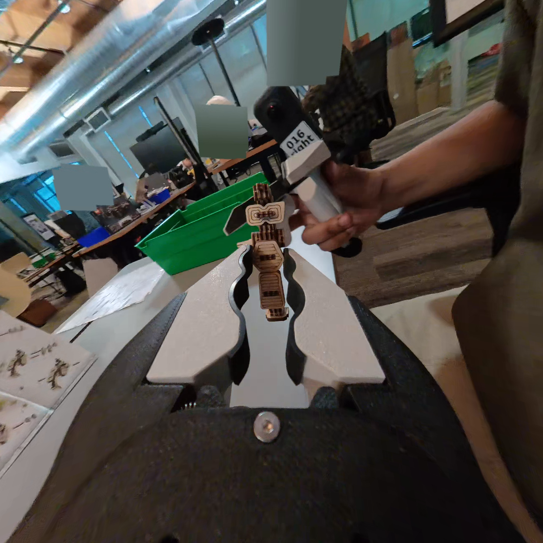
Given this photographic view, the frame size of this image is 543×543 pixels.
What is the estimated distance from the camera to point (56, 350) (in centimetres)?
37.1

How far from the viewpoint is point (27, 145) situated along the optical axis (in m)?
4.895

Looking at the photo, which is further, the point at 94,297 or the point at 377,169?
the point at 94,297

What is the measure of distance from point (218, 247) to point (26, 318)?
455.8cm

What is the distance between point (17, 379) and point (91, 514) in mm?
455

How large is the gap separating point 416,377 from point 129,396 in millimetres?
78

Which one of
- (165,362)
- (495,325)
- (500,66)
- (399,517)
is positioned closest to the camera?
(399,517)

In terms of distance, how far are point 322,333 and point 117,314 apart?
1.914 feet

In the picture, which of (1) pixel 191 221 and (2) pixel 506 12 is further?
(1) pixel 191 221

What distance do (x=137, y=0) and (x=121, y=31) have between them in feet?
1.590

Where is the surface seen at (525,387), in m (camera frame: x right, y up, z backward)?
(0.159, -0.073, -0.142)

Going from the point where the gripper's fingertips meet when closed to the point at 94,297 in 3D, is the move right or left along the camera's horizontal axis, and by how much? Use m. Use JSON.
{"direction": "left", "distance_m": 0.549}

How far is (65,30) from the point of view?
349.8cm

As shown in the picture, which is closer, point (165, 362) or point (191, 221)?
point (165, 362)

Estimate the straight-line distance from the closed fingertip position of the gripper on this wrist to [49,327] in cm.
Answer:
413.6

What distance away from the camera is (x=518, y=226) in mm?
197

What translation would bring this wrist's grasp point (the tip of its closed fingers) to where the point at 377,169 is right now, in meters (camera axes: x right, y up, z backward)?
(0.129, 0.109, -0.125)

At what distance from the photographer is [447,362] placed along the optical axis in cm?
21.9

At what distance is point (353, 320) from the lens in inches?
3.25

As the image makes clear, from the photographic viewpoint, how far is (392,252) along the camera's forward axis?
139.1cm

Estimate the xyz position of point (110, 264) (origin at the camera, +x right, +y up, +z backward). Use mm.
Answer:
(-1740, 78, -2462)

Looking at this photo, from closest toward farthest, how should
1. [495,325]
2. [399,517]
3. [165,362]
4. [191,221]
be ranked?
[399,517]
[165,362]
[495,325]
[191,221]

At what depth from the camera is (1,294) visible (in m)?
0.383

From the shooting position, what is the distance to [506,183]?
0.263 metres

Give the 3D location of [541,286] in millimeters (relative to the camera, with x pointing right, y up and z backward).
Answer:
(187, -11, -158)

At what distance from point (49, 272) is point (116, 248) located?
160.4cm

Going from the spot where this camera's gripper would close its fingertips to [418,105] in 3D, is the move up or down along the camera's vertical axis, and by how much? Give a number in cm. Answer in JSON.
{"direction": "up", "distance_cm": 247.9}
